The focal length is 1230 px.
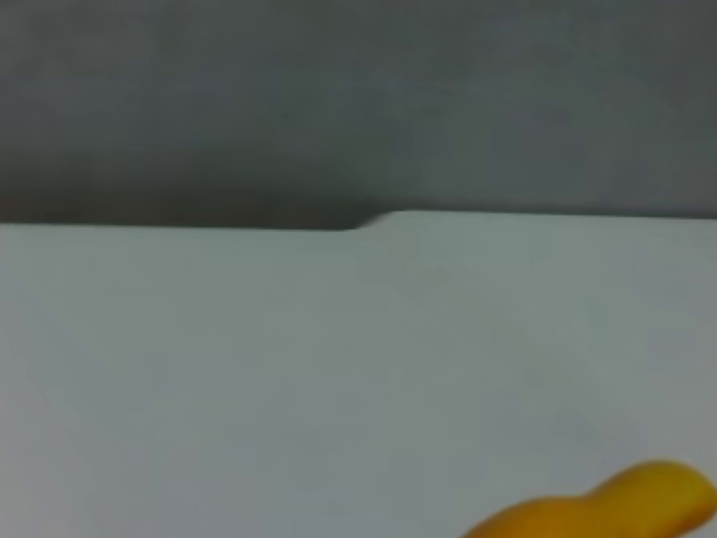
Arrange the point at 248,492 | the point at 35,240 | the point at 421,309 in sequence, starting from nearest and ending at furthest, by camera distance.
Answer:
the point at 248,492, the point at 35,240, the point at 421,309

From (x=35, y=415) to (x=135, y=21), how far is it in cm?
20.5

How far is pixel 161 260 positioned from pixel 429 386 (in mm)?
132

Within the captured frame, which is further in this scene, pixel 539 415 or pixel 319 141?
pixel 319 141

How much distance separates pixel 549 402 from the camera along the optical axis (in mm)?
565

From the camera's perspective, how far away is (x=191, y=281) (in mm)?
549

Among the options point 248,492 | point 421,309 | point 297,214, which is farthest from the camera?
point 297,214

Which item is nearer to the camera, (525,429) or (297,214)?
(525,429)

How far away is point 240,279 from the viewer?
22.27 inches

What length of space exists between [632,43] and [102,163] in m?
0.308

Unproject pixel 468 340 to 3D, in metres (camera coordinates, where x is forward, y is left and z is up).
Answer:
(0.590, -0.051, -0.033)

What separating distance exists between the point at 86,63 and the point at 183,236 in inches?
3.64

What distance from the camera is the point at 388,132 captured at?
0.670 m

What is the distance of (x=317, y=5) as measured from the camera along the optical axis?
597 millimetres

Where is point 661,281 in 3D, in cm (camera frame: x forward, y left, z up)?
(71.9, -16.9, -0.7)

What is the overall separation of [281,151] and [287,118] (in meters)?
0.019

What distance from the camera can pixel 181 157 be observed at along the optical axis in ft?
2.033

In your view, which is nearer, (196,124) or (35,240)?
(35,240)

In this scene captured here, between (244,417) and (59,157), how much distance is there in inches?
7.24

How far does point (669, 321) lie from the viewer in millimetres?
679

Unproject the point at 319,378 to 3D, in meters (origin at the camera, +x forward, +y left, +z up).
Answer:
(0.520, 0.016, -0.046)

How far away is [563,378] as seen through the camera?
587mm

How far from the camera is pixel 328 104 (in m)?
0.638
